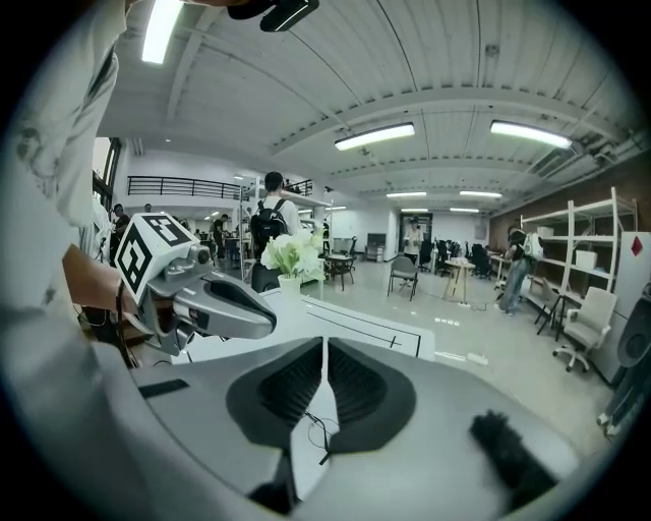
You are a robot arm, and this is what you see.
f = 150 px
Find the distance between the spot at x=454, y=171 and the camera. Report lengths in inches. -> Somewhere near 109.5in.
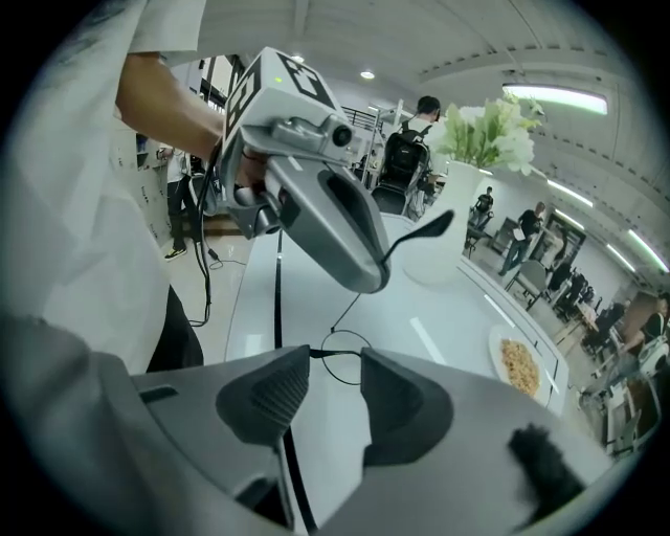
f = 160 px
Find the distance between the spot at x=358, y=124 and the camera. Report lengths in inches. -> Somewhere near 169.9in.
